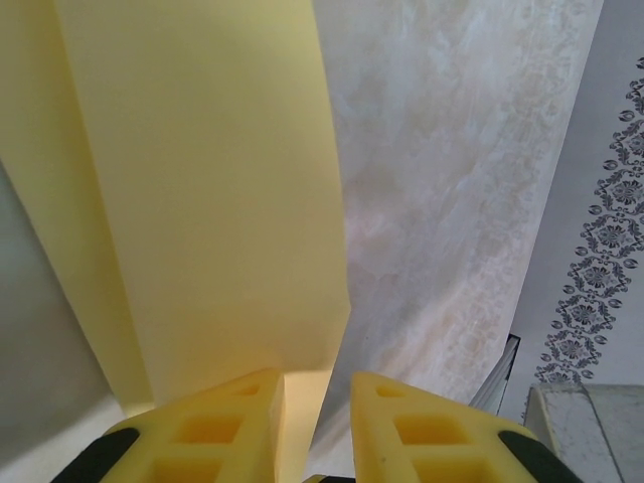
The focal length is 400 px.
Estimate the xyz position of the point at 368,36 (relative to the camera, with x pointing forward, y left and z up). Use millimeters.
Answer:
(125, -17, 66)

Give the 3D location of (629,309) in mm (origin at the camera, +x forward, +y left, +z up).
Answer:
(531, -426, -88)

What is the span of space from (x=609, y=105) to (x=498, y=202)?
0.320 m

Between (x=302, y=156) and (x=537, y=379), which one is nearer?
(x=302, y=156)

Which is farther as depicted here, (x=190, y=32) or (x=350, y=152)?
(x=350, y=152)

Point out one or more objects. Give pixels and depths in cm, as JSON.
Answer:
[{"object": "paper", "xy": [201, 181], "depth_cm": 9.0}]

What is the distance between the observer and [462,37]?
0.176 meters

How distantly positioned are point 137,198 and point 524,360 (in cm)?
70.1

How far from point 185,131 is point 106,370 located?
0.055 meters

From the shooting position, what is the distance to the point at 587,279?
1.811ft

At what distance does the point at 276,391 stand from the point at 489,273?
30.9 cm

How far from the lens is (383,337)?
20.4 centimetres

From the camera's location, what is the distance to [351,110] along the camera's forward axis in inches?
5.08

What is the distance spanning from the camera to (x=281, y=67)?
98mm

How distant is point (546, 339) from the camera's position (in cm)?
60.8

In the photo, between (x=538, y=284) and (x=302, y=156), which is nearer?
(x=302, y=156)

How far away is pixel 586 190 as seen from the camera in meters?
0.523

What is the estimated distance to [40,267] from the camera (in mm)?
72
